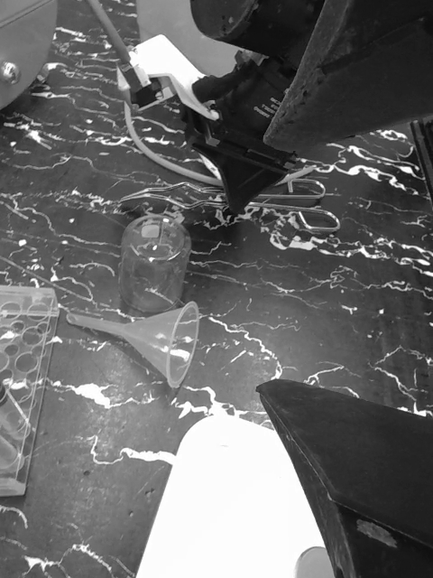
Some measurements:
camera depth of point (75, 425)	28.1 centimetres
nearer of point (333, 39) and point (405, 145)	Point (333, 39)
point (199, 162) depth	45.0 centimetres
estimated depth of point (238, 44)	22.4 centimetres
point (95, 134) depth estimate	44.0 centimetres
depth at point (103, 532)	25.4 centimetres
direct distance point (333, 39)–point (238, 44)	17.7 centimetres
